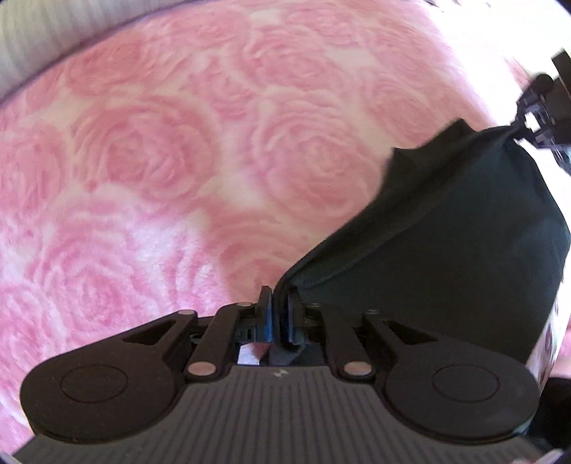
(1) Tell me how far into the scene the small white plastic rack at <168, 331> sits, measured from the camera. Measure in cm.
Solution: No small white plastic rack in this image.
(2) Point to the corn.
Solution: Not in the image.
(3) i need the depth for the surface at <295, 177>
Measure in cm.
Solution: About 22.3 centimeters.
